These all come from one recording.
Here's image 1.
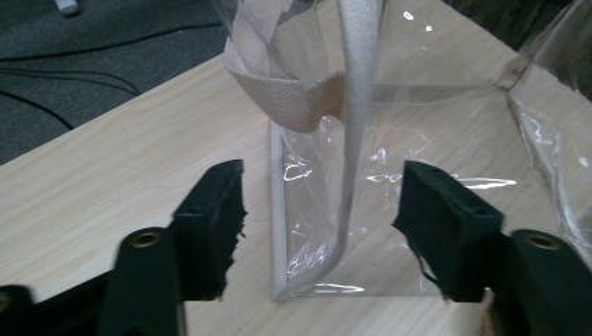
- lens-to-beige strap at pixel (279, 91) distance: 4.9in
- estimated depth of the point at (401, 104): 11.9in
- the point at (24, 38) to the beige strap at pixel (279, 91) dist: 60.3in
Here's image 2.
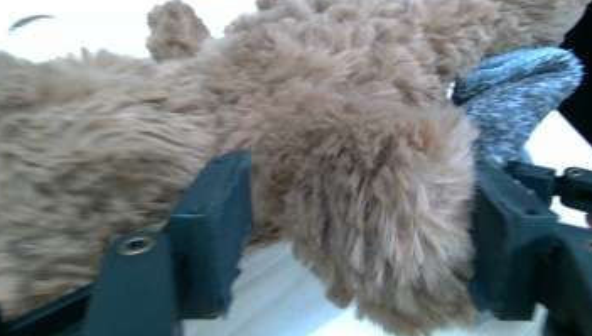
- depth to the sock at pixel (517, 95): 6.7in
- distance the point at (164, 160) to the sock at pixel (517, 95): 6.4in
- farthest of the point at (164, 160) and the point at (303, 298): the point at (303, 298)
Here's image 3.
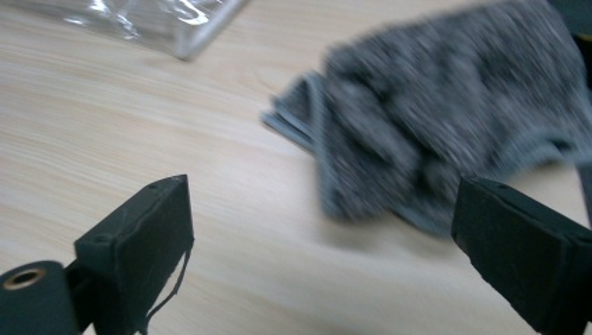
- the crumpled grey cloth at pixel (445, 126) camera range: 5.5in
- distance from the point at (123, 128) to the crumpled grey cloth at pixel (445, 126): 7.6in
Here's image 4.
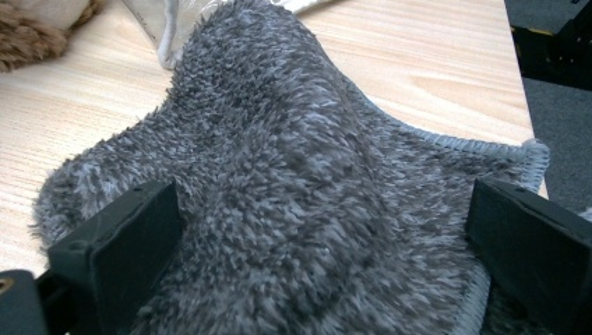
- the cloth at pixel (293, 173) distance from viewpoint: 2.9in
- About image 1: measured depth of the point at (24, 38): 45.4in
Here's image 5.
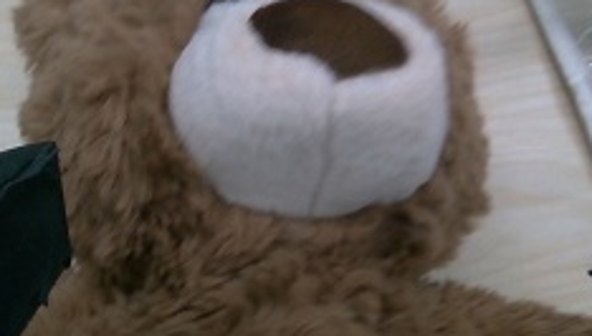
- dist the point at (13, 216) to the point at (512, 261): 7.6in
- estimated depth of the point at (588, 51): 10.6in
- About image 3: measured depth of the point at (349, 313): 5.4in
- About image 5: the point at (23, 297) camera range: 3.1in
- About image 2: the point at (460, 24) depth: 6.1in
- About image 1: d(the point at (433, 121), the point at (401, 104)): 1.4in
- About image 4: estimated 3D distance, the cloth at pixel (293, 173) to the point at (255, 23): 2.7in
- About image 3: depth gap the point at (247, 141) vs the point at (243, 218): 1.1in
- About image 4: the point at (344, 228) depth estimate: 2.7in
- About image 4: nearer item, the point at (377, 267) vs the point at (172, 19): the point at (377, 267)
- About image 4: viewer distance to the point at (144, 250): 2.6in
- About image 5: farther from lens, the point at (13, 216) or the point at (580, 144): the point at (580, 144)
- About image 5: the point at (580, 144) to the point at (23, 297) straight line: 9.3in
